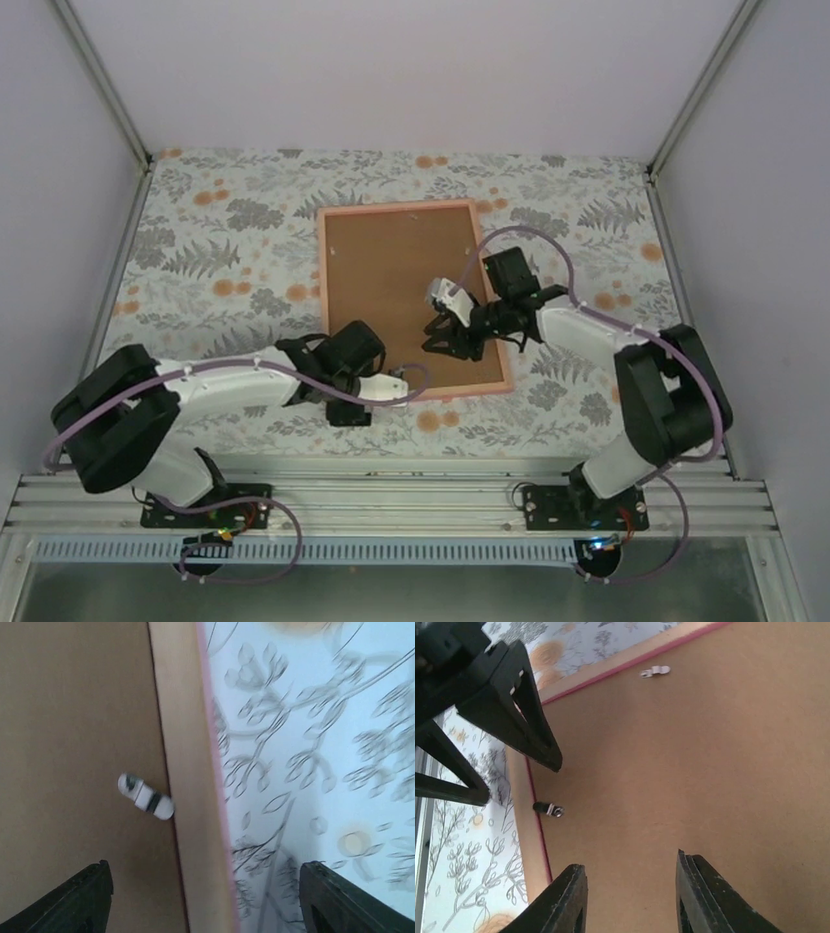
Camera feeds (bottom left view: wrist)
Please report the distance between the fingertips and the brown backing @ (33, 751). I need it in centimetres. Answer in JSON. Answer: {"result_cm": 8.6}
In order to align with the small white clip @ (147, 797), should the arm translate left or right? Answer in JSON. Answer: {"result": "left"}
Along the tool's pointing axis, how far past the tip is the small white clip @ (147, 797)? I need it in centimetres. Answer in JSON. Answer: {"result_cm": 1.8}
